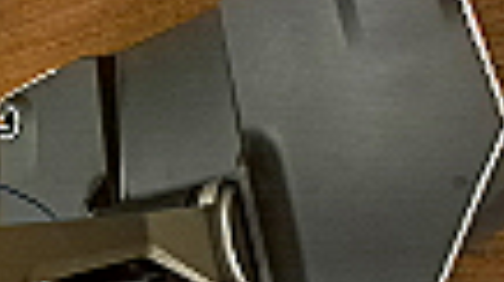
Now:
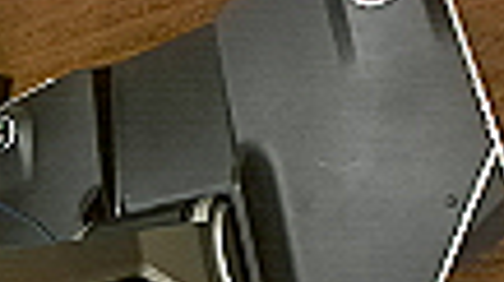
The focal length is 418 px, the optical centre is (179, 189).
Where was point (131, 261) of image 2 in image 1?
[139, 242]
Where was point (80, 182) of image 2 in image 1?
[85, 169]
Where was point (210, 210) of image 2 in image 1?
[217, 192]
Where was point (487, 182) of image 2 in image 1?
[497, 163]
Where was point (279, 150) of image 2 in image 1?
[285, 134]
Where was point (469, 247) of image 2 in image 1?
[478, 227]
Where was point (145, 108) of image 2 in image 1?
[150, 95]
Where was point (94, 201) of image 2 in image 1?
[99, 188]
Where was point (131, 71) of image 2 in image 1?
[136, 58]
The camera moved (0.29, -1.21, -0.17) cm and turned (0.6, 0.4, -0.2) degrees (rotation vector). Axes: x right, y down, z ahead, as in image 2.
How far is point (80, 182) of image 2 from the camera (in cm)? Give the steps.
In image 1: (85, 169)
Lens distortion: small
With the camera's turn undone = (85, 169) rotated by (-0.6, -0.4, 0.2) degrees = (82, 173)
Disparity in y = 173 − 182 = -9 px, too small to triangulate
Depth by eye ≈ 57.3 cm
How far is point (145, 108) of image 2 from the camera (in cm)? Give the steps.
In image 1: (150, 95)
Lens distortion: small
With the camera's turn undone = (150, 95) rotated by (-0.6, -0.4, 0.2) degrees = (147, 99)
Disparity in y = 99 − 108 = -9 px, too small to triangulate
Depth by eye ≈ 58.7 cm
